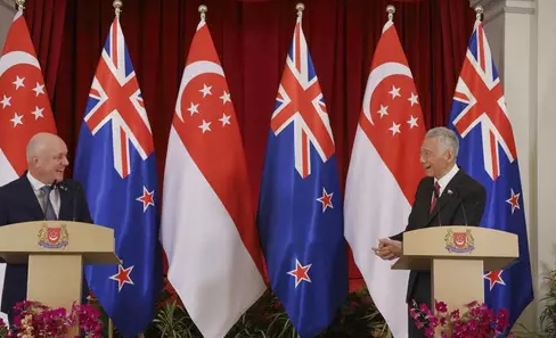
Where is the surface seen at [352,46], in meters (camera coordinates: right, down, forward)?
(0.57, -0.95, 7.59)

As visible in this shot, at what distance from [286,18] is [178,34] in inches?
33.1

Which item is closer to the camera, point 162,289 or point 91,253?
point 91,253

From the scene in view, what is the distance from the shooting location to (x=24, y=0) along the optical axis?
6279mm

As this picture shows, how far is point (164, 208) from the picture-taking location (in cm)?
586

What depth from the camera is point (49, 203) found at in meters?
4.42

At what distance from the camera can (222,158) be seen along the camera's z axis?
232 inches

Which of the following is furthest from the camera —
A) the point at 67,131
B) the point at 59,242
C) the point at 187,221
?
the point at 67,131

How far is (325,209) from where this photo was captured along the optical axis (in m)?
5.89

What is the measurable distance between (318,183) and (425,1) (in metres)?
2.35

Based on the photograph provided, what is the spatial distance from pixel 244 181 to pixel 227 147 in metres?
0.23

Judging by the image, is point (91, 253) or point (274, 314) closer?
point (91, 253)

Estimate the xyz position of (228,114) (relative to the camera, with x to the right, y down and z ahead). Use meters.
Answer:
(-0.30, -0.33, 5.96)

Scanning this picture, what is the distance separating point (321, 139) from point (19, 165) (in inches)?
72.5

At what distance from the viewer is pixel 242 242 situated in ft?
19.2

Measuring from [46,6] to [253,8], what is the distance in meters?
1.57

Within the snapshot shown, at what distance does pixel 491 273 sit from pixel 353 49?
234 cm

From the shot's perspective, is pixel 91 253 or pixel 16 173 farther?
pixel 16 173

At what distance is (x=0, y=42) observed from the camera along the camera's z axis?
6496 millimetres

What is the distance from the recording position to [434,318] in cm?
404

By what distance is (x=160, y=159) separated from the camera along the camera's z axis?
748cm

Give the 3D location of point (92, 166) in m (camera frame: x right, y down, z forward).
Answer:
(-1.10, -0.01, 5.79)

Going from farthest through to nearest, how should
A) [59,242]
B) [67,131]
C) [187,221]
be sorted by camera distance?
[67,131]
[187,221]
[59,242]
